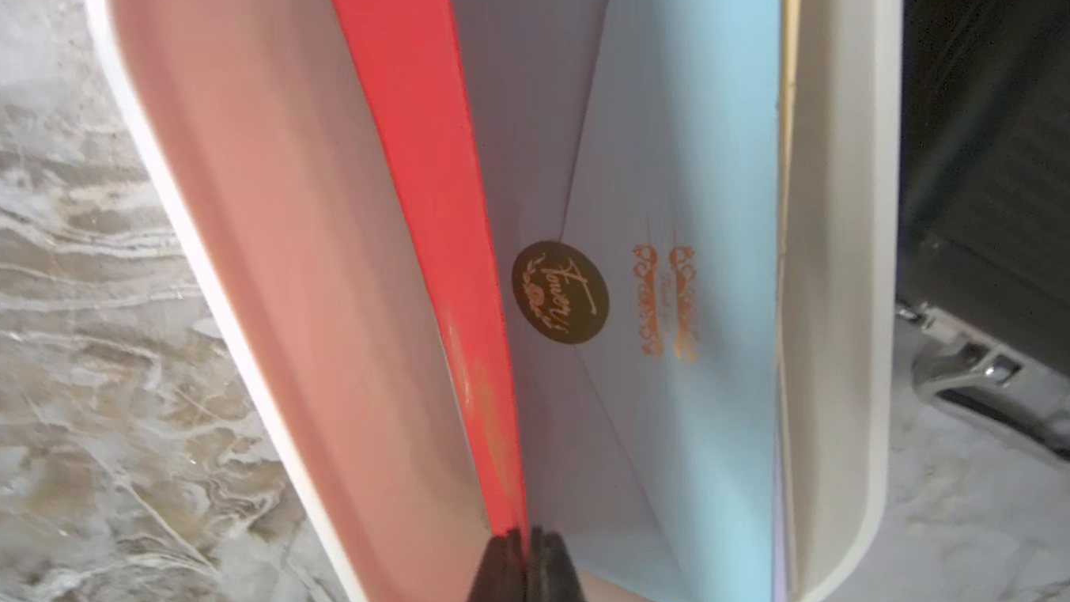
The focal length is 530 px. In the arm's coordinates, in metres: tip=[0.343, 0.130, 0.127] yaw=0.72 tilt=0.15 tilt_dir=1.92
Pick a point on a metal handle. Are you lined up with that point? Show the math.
Metal handle: pixel (958, 382)
Where the gripper would land: (514, 300)
Gap right in the picture ≈ 0.163 m
Gap up in the picture ≈ -0.023 m
Picture right, in the arm's axes = (cos(yaw), sin(yaw)) = (cos(0.72), sin(0.72)) = (0.752, 0.659)
Picture up, in the arm's axes = (-sin(yaw), cos(yaw)) = (-0.659, 0.752)
Move = gap right × picture right + gap up × picture up = 0.163 × (0.752, 0.659) + (-0.023) × (-0.659, 0.752) = (0.138, 0.090) m
Goal = tip + move = (0.343, 0.130) + (0.138, 0.090) = (0.481, 0.220) m
Distance to move = √(0.138² + 0.090²) = 0.165 m
Lined up (within 0.02 m)? 0.165 ≥ 0.02, so no
